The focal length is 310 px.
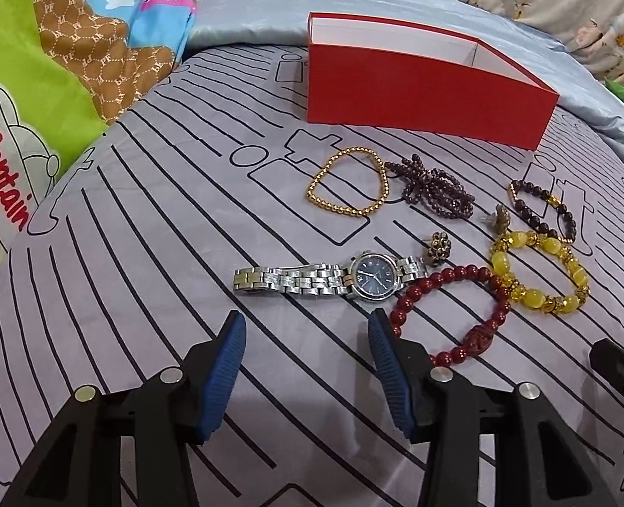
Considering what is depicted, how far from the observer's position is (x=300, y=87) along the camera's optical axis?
274 mm

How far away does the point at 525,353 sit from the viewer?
12.2 cm

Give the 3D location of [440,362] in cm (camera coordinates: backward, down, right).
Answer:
(-11.8, 4.7, 5.5)

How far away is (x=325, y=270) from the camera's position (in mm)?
144

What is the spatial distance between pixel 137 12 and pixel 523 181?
0.558 meters

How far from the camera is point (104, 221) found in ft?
0.517

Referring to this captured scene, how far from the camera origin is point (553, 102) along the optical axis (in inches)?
7.40

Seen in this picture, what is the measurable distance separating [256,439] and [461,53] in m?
0.453

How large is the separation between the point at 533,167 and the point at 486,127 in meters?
0.057

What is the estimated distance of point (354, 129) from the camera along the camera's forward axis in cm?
22.6

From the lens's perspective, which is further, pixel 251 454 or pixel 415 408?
pixel 251 454

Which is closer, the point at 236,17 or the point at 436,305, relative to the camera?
the point at 436,305

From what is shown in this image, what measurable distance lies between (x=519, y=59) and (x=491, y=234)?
0.492 metres

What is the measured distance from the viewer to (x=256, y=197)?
175mm

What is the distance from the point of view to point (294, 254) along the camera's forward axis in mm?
153

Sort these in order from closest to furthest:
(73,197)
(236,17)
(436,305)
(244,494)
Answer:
(244,494) < (436,305) < (73,197) < (236,17)

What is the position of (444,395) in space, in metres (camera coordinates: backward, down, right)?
(-0.068, 0.037, 0.034)

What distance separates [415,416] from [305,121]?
0.221m

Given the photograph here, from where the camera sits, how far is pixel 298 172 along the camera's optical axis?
0.622 feet

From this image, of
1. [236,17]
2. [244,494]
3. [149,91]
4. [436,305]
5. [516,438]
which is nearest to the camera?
[516,438]

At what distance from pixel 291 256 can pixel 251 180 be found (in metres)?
0.062

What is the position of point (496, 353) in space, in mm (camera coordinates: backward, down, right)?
(-123, 49, 88)

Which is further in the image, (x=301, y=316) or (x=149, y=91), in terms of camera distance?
(x=149, y=91)
